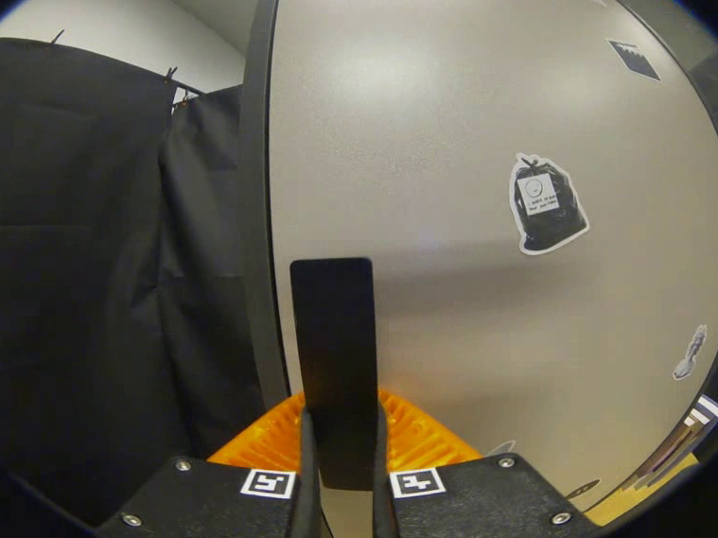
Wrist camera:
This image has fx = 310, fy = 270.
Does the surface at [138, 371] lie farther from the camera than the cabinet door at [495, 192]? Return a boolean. True
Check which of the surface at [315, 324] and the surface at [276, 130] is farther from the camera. The surface at [276, 130], by depth.
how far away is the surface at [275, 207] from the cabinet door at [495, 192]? My estimate is 4.2 inches.
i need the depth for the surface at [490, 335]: Somewhere near 5.6 inches.
